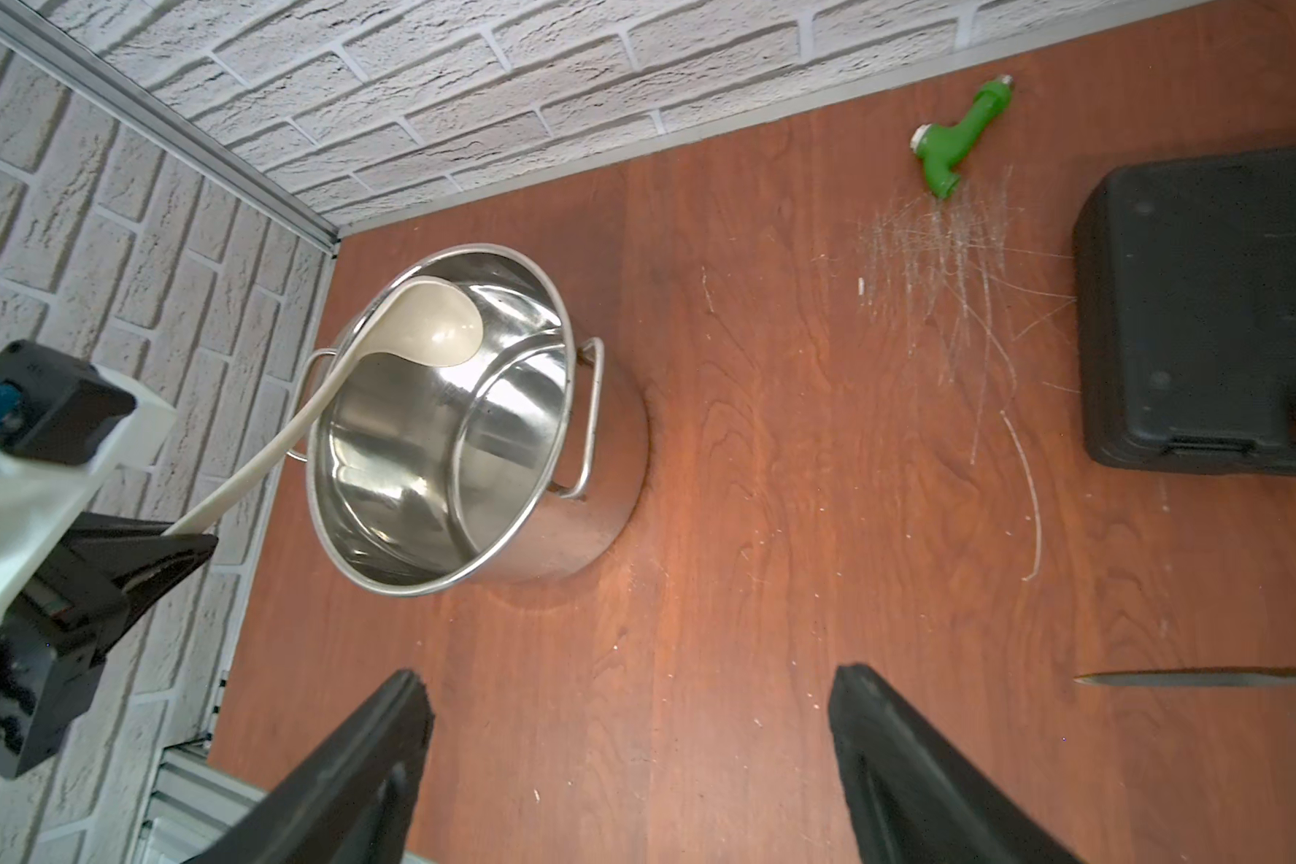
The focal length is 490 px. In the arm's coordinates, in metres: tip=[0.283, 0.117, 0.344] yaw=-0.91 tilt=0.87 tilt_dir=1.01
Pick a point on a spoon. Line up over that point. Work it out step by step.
Spoon: at (426, 321)
Going straight down, the gripper lands at: (795, 627)
Error right in the image ≈ -0.294 m
Error up in the image ≈ 0.245 m
Image right, in the arm's axes = (cos(yaw), sin(yaw)) = (cos(-0.91), sin(-0.91)) = (0.614, -0.790)
Image up, in the arm's axes = (-sin(yaw), cos(yaw)) = (0.790, 0.614)
Move = error right × image right + error up × image up = -0.294 × (0.614, -0.790) + 0.245 × (0.790, 0.614) = (0.013, 0.383) m
New position = tip + move = (0.283, 0.117) + (0.013, 0.383) = (0.296, 0.500) m
Length of the move = √(0.013² + 0.383²) = 0.383 m
Lined up before the move (within 0.02 m)? 0.383 ≥ 0.02, so no
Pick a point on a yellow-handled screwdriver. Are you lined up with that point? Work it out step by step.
Yellow-handled screwdriver: at (1194, 676)
Going straight down, the gripper lands at: (795, 627)
Error right in the image ≈ 0.232 m
Error up in the image ≈ -0.021 m
Image right, in the arm's axes = (cos(yaw), sin(yaw)) = (cos(-0.91), sin(-0.91)) = (0.614, -0.790)
Image up, in the arm's axes = (-sin(yaw), cos(yaw)) = (0.790, 0.614)
Move = error right × image right + error up × image up = 0.232 × (0.614, -0.790) + (-0.021) × (0.790, 0.614) = (0.126, -0.196) m
New position = tip + move = (0.283, 0.117) + (0.126, -0.196) = (0.409, -0.079) m
Length of the move = √(0.126² + (-0.196)²) = 0.233 m
Lined up (within 0.02 m)? 0.233 ≥ 0.02, so no
